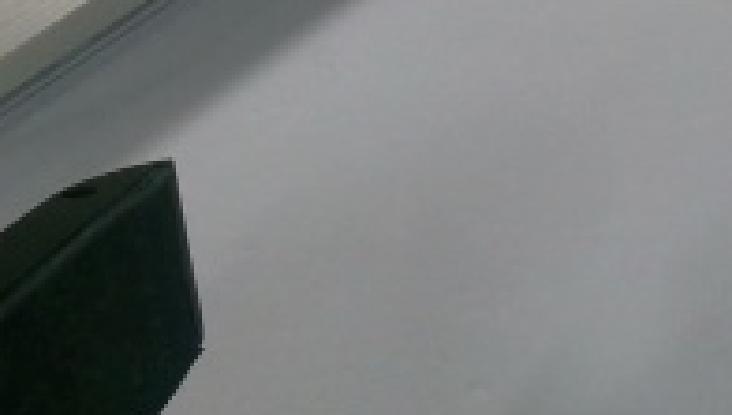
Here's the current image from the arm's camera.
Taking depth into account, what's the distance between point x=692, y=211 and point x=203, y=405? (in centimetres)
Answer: 10.7 centimetres.
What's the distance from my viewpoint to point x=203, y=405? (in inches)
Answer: 6.5 inches.
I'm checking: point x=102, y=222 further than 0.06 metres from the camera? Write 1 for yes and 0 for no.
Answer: 1
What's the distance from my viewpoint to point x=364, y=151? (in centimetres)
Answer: 19.4 centimetres.
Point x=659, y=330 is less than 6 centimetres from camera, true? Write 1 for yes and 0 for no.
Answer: 0
